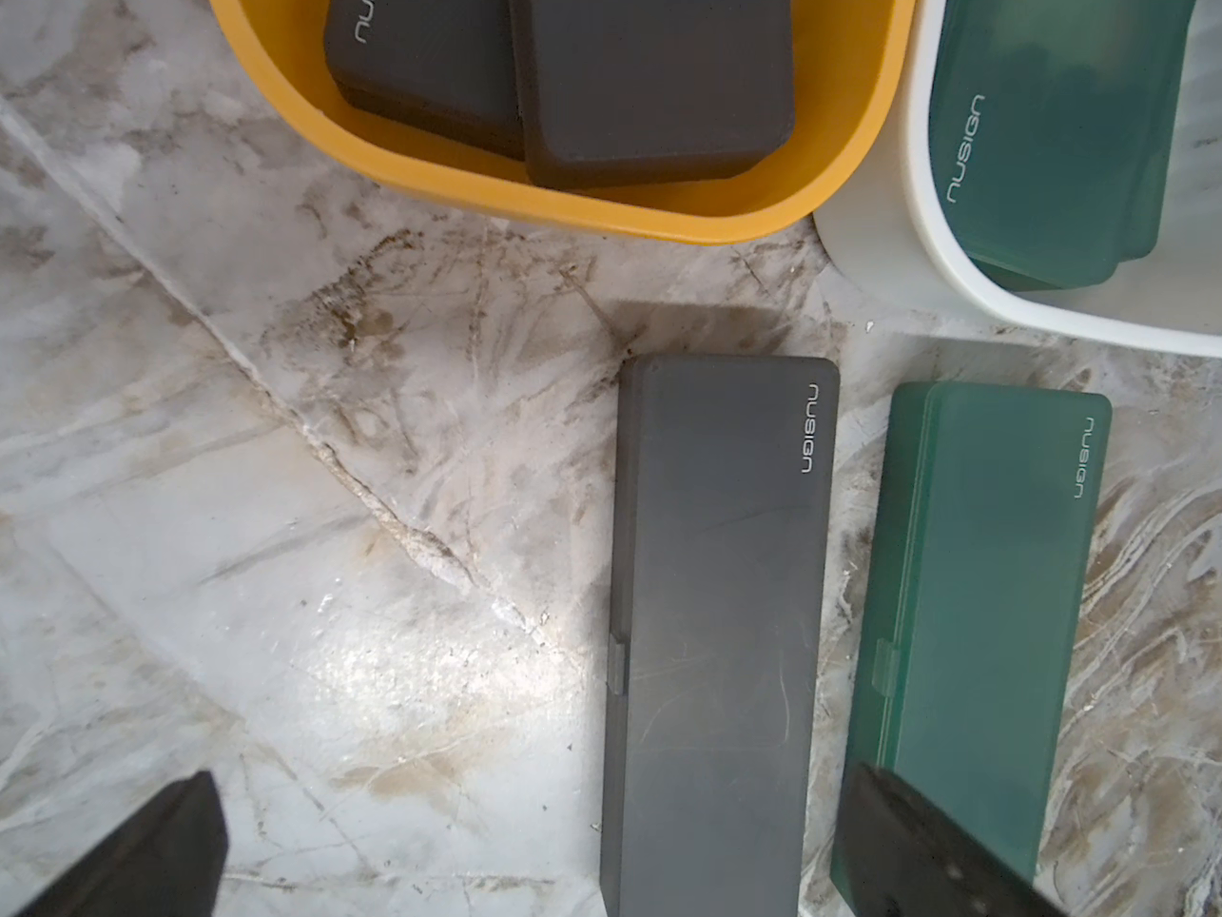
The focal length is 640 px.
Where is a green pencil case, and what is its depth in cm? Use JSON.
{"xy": [982, 534], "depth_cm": 22.3}
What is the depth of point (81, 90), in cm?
18.5
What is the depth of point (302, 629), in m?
0.214
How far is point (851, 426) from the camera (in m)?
0.238
